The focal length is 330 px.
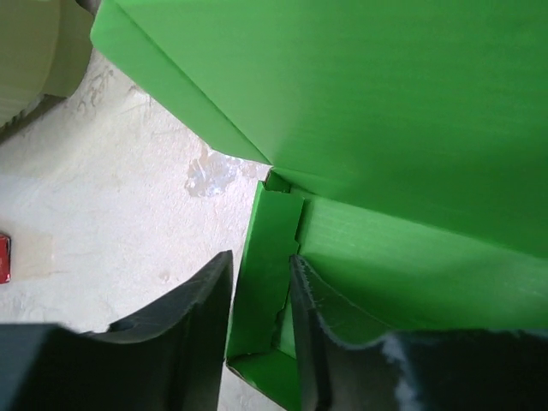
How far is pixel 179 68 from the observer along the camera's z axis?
3.13 inches

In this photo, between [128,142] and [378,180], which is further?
[128,142]

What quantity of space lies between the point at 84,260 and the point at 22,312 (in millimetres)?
133

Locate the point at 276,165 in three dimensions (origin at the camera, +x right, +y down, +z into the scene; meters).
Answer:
(-0.001, -0.016, 0.126)

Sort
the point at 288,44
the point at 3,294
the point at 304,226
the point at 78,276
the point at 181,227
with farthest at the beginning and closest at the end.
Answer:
1. the point at 3,294
2. the point at 78,276
3. the point at 181,227
4. the point at 304,226
5. the point at 288,44

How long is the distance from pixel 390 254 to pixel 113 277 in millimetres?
198

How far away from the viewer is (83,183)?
0.843ft

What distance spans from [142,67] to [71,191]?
22.6cm

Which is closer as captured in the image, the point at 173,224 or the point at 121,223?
the point at 173,224

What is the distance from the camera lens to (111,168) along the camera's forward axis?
0.236m

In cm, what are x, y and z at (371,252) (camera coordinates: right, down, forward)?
(3.6, 1.7, 13.0)

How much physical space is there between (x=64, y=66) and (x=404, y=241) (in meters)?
0.260

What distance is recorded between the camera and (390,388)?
0.030 meters

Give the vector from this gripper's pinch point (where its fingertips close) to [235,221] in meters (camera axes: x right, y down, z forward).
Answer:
(-0.015, -0.018, 0.026)

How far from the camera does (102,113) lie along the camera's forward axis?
24.2cm

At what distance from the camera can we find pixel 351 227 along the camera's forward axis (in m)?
0.135

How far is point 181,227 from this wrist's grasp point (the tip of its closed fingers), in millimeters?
71

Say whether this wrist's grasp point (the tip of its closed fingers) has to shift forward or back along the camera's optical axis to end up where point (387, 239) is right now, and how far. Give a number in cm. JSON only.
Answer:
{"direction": "back", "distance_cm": 2.2}

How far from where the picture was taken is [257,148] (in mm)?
115

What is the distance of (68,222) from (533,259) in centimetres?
30.2

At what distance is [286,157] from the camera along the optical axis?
0.371ft

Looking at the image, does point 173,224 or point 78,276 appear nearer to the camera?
point 173,224

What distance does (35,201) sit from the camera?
0.998 ft

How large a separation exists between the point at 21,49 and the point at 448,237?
268mm

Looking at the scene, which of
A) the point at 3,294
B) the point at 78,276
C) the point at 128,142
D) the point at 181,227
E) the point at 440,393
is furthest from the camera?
the point at 3,294

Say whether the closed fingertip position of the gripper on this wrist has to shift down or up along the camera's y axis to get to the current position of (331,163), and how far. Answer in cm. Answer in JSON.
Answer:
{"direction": "up", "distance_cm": 3.8}

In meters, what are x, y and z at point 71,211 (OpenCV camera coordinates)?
(-0.169, 0.003, 0.269)
